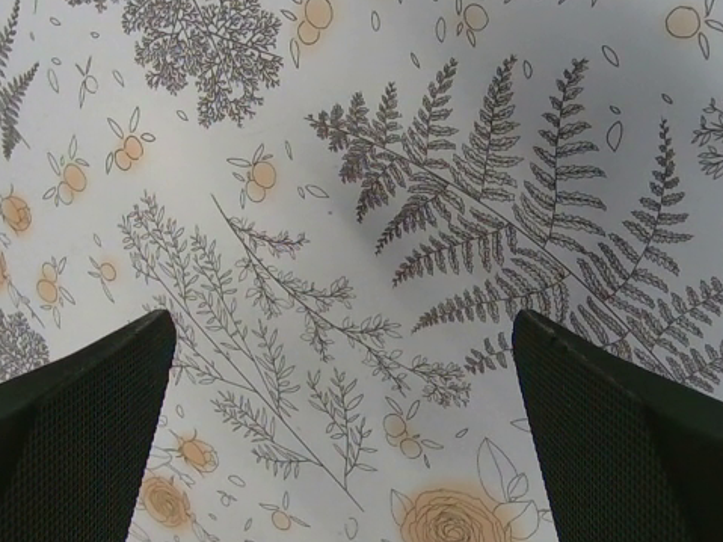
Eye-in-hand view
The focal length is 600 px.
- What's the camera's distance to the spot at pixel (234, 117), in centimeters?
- ~21.4cm.
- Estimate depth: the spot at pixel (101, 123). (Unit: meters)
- ~0.237m.
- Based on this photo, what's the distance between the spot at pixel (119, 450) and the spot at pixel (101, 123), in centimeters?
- ~16.7cm.
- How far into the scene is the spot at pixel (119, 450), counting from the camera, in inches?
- ~4.5in.
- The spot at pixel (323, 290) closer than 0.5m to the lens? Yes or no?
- Yes.
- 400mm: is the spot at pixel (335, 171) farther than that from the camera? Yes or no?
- No.
